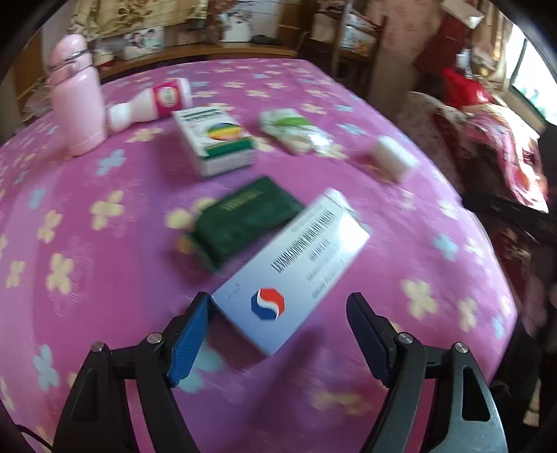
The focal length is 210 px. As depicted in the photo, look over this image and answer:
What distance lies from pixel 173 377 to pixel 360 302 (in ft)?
0.299

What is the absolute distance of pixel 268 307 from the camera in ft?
0.356

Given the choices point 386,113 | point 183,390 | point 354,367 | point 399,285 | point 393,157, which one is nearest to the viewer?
point 183,390

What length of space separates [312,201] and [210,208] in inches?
3.41

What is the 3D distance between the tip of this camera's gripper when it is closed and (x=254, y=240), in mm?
39

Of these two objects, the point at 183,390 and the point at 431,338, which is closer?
the point at 183,390

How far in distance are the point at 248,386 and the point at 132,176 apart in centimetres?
20.0

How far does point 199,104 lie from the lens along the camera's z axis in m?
0.255

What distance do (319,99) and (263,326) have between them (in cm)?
39.0

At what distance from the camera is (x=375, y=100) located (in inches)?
49.60

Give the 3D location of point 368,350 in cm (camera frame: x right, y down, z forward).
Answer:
(4.1, 5.0, 8.2)

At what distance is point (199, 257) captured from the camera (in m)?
0.137

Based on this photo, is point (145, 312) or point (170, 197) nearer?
point (145, 312)

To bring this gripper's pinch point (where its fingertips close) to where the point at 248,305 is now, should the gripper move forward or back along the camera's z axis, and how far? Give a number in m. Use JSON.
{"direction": "back", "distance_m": 0.023}

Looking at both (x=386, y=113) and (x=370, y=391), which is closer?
(x=370, y=391)

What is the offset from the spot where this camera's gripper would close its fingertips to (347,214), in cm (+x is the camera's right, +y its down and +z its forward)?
(5.1, -5.3, 2.0)

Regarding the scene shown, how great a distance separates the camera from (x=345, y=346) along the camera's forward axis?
0.397ft

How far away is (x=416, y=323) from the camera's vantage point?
0.444 feet

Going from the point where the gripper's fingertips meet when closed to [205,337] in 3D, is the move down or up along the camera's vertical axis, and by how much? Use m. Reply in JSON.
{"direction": "down", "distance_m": 0.023}

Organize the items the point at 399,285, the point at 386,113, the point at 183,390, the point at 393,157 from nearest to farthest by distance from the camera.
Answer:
the point at 183,390 < the point at 399,285 < the point at 393,157 < the point at 386,113

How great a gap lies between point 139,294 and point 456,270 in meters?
0.294

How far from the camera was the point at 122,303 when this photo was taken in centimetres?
10.9

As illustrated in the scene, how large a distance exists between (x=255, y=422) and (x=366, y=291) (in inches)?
4.59

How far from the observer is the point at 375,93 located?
122.0 centimetres

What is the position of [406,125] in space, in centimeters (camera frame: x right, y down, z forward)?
(60.3, -53.6, 76.9)

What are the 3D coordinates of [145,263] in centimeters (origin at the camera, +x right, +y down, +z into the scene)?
(-9.1, 1.6, 12.7)

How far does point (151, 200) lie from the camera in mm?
154
